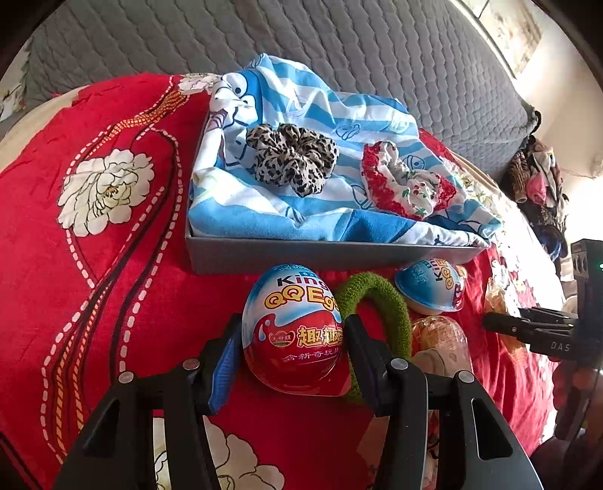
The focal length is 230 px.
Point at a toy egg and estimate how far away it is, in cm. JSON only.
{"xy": [292, 319], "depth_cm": 8.9}
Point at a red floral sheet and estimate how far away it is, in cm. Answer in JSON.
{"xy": [101, 298], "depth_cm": 9.4}
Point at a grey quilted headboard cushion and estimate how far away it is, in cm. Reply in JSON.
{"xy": [444, 99], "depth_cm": 45.2}
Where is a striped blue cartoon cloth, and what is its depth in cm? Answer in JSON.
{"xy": [275, 91], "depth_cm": 19.3}
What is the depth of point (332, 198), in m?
0.190
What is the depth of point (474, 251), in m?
0.188
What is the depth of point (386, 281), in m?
0.146
